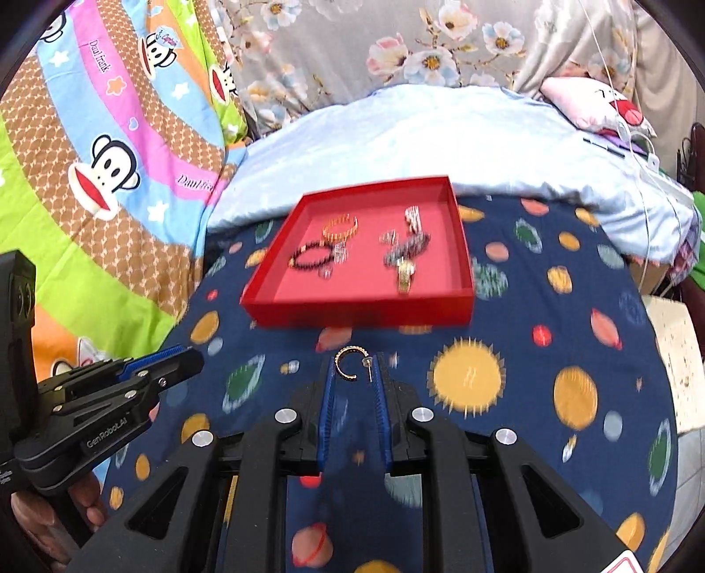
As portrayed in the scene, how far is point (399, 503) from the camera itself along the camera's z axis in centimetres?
16.2

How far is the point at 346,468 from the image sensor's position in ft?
0.63

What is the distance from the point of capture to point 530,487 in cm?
4.9

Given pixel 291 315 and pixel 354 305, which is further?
pixel 291 315

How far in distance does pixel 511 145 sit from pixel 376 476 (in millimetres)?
624

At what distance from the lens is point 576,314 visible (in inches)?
8.55

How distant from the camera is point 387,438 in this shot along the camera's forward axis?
0.239 ft

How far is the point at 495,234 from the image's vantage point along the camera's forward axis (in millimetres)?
323

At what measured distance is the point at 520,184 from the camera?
34.8 centimetres

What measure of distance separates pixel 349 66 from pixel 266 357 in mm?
1120

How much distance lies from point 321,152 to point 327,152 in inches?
0.95

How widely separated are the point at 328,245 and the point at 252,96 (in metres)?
1.03

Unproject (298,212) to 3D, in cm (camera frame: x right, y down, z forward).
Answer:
(-8.8, -13.5, 41.7)

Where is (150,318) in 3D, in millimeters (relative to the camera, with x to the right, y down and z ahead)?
(-367, 38, 394)

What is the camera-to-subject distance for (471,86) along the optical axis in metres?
0.78

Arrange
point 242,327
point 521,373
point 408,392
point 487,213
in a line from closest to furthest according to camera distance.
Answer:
point 408,392
point 521,373
point 242,327
point 487,213

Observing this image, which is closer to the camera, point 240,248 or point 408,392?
point 408,392
